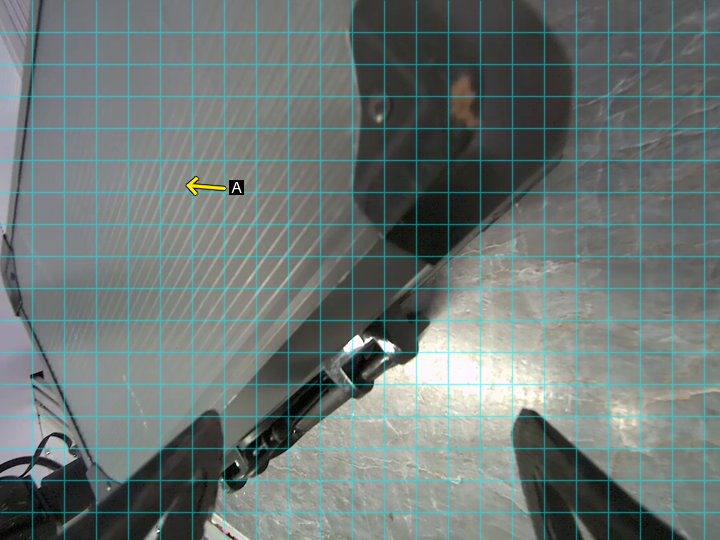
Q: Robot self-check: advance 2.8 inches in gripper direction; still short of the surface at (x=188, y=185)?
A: no
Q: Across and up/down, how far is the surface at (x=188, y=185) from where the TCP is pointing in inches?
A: The in-plane displacement between the gripper axis and the surface at (x=188, y=185) amounts to 2.5 inches left and 2.3 inches up.
